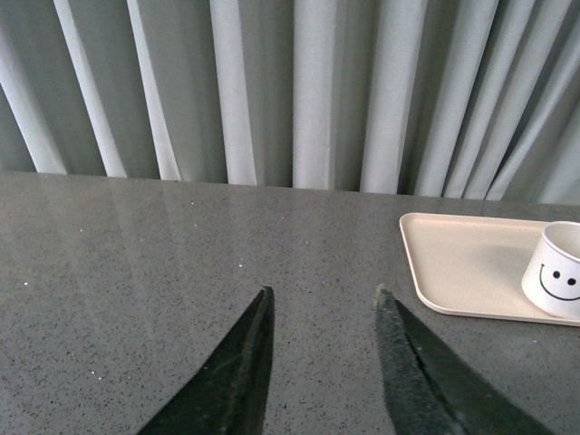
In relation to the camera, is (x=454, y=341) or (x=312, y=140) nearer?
(x=454, y=341)

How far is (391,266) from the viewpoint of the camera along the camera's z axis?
0.50 m

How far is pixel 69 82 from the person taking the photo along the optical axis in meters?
0.67

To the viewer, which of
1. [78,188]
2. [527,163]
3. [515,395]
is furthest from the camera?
[78,188]

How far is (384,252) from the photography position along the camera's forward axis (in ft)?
1.73

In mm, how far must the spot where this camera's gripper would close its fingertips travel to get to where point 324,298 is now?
351

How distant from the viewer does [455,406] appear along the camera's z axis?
0.06 metres

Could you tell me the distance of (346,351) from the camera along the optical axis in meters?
0.38

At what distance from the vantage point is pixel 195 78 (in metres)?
0.64

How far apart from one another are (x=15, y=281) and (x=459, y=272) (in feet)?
1.93

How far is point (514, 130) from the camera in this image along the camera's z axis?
0.60 metres

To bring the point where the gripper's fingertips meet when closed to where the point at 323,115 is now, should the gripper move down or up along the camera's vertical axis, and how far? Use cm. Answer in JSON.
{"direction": "up", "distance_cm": 20.6}

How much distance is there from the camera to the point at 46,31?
0.62 m

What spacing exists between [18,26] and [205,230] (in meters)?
0.47

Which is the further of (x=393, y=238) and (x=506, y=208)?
(x=506, y=208)

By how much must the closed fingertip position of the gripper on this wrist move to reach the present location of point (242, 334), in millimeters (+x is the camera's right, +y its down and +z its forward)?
(-19, 3, -24)

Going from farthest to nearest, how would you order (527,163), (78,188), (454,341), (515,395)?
(78,188) > (527,163) > (454,341) > (515,395)

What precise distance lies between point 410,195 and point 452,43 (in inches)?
11.15

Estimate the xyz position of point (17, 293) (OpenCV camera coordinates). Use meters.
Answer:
(-0.342, 0.088, 0.451)

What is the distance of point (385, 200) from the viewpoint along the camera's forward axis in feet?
2.20

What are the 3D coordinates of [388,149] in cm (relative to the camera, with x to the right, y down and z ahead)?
(17.9, -13.2, 65.3)

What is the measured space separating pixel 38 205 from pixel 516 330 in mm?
768

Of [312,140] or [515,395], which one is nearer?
[515,395]

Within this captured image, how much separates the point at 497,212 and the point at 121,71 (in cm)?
71.2

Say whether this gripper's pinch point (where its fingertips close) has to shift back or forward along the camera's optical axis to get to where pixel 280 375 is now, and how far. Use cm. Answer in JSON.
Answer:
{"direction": "forward", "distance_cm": 25.1}

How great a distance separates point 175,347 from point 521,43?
0.62 meters

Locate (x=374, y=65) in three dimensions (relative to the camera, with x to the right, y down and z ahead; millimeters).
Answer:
(140, -258, 590)
